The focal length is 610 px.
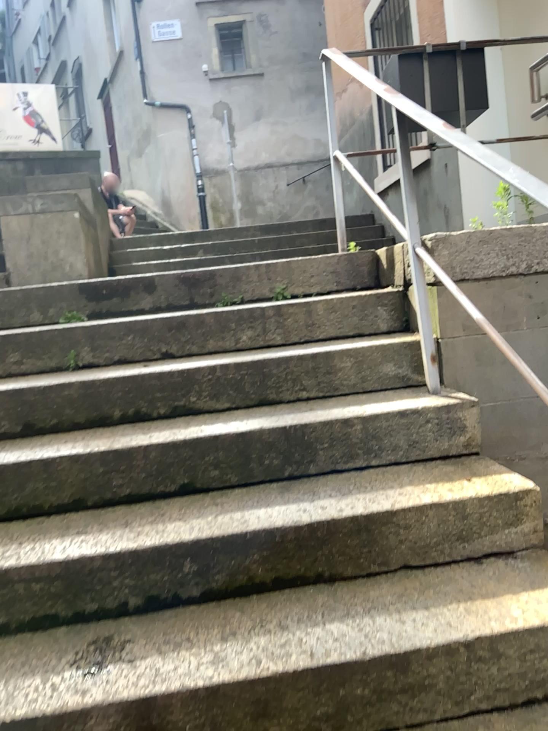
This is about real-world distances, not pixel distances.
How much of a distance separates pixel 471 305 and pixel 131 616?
1.27m

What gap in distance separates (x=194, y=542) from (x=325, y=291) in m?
1.41

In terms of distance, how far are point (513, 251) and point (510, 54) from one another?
2.53 meters

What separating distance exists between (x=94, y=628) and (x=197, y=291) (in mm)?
1541

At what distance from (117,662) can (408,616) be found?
61cm

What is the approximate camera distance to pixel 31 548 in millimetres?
1481

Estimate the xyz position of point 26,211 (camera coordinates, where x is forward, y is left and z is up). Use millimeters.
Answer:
(3965, 1601, 947)

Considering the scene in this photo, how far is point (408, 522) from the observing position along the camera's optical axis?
1502 millimetres

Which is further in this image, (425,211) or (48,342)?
(425,211)

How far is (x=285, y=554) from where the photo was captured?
149cm

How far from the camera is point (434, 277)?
75.7 inches

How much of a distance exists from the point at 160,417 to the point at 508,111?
330 cm

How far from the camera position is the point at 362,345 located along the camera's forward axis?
213 cm

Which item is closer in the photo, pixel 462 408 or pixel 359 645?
pixel 359 645

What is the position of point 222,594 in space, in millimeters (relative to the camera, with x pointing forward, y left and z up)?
(1461, 120, -565)

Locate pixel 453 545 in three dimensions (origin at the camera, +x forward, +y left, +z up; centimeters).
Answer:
(153, -45, -47)

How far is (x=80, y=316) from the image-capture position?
102 inches

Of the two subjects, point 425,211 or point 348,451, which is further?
point 425,211

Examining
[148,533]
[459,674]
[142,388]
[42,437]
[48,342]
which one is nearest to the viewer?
[459,674]

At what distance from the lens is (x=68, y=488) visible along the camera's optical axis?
5.70ft

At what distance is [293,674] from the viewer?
1196 mm

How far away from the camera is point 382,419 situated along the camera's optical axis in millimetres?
1829

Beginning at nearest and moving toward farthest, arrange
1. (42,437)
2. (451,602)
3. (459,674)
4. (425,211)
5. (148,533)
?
(459,674) < (451,602) < (148,533) < (42,437) < (425,211)
